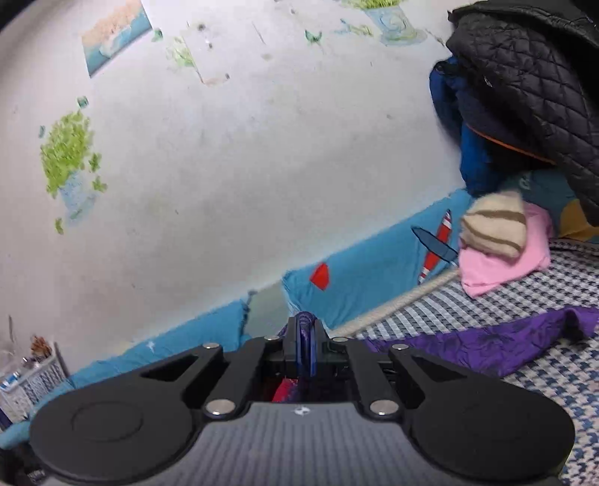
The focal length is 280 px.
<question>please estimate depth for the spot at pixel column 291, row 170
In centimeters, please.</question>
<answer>73.0 cm or so.</answer>
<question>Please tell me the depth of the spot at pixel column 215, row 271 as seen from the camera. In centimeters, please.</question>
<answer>Approximately 77.5 cm.</answer>
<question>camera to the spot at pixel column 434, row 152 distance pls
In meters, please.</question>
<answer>Approximately 0.710 m.</answer>
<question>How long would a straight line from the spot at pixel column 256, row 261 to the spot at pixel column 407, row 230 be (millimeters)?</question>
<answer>Estimated: 413 mm.</answer>
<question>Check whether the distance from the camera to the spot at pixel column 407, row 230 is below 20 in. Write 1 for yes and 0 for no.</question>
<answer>0</answer>
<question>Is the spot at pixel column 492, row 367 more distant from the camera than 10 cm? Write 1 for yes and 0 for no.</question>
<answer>1</answer>
